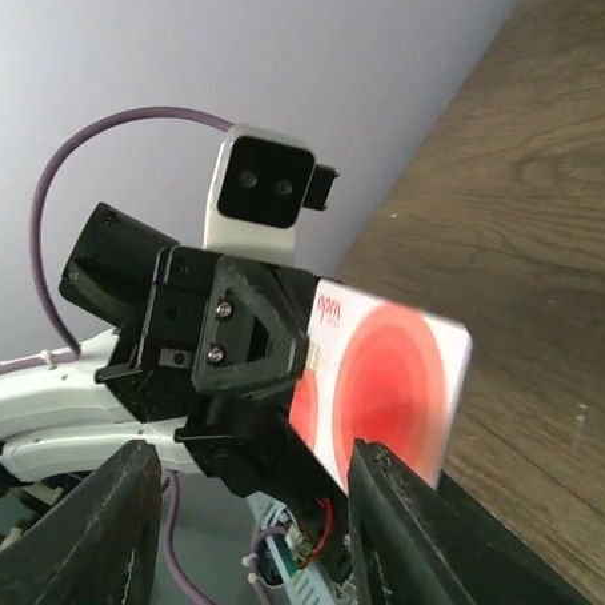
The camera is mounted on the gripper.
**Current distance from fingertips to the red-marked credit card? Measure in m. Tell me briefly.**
The red-marked credit card sits 0.056 m from the gripper's fingertips.

